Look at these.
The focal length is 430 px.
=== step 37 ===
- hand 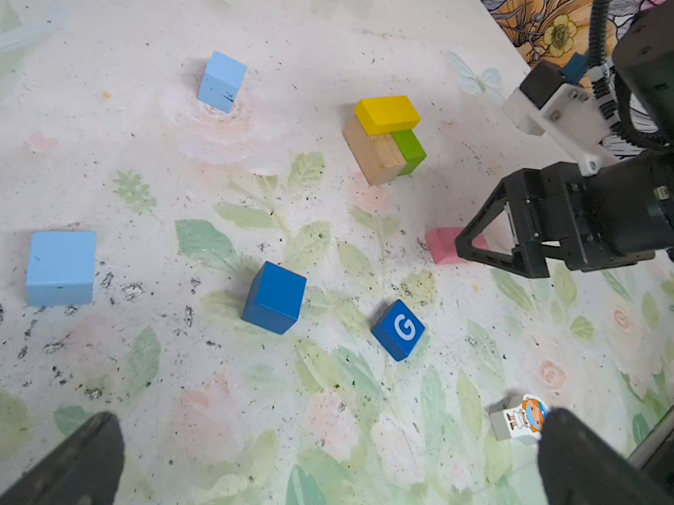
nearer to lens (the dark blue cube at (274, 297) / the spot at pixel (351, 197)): the dark blue cube at (274, 297)
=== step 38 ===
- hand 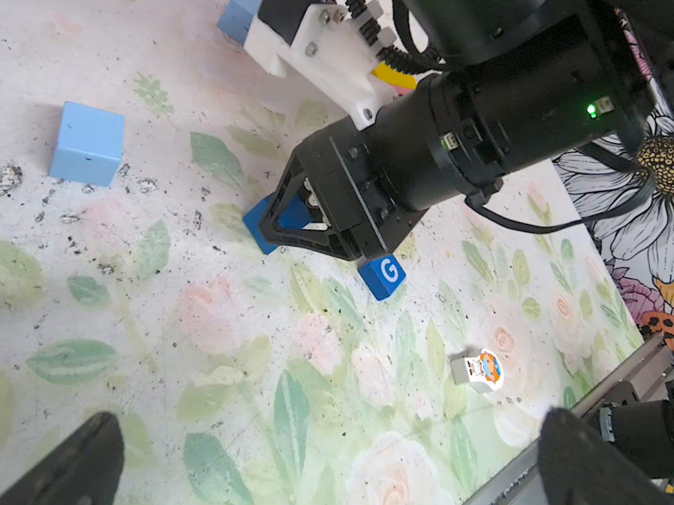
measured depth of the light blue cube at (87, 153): 0.221 m
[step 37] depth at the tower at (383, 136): 0.395 m
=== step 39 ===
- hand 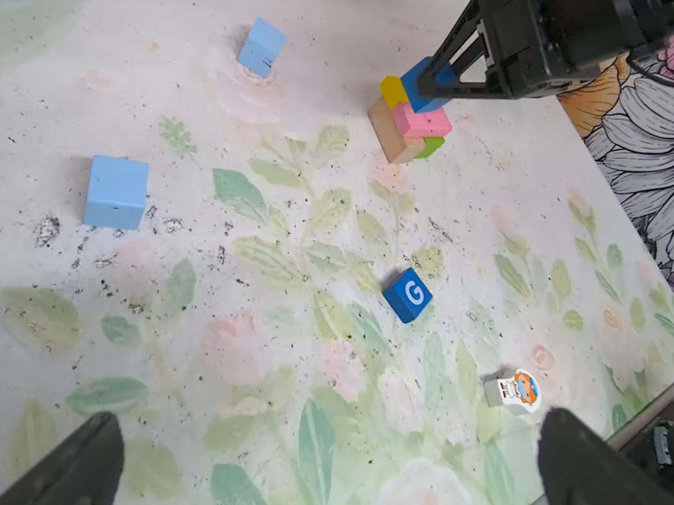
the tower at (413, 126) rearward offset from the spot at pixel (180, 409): 0.140 m
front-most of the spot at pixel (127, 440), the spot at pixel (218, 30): the spot at pixel (127, 440)
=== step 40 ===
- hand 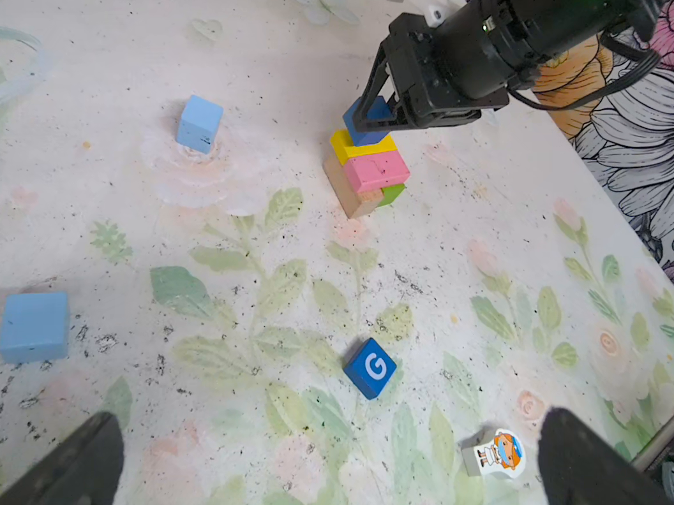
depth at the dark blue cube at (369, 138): 0.379 m
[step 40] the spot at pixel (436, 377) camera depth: 0.380 m
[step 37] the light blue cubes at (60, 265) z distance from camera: 0.230 m
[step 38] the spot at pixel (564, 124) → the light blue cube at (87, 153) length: 0.230 m
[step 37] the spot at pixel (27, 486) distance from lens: 0.076 m
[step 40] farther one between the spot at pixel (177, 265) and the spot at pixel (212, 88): the spot at pixel (212, 88)
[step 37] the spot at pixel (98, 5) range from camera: 0.351 m
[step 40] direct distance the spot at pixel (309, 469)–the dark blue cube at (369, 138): 0.246 m
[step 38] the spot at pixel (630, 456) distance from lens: 0.445 m
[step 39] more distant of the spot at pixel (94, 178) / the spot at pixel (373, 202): the spot at pixel (373, 202)
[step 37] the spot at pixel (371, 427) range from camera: 0.305 m
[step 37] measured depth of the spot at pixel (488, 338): 0.386 m
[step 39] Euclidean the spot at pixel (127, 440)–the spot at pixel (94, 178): 0.133 m
